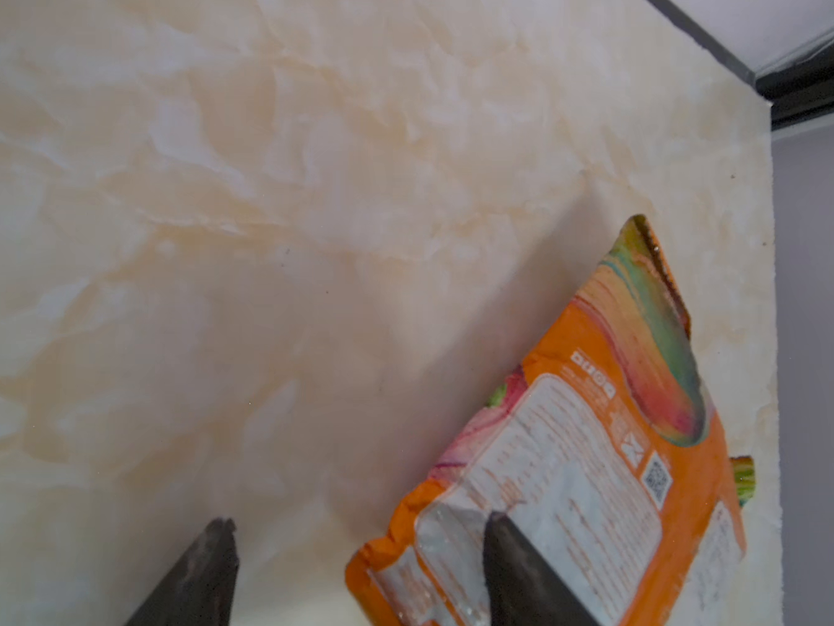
In a straight line, how far is the orange packet from the fingertips?
A. 3.4cm
B. 7.0cm

B.

